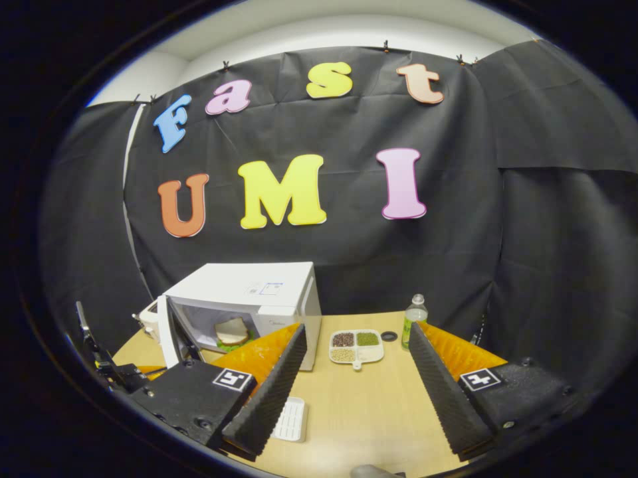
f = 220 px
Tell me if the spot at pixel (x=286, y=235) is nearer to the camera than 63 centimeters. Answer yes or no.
no
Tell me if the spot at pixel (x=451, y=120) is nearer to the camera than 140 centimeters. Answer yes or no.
yes
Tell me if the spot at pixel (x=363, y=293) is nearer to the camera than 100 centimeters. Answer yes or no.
yes
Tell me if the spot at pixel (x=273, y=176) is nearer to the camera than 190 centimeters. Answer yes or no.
yes
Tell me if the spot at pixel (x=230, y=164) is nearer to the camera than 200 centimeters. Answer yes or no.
yes
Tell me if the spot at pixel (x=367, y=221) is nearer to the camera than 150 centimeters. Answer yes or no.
yes
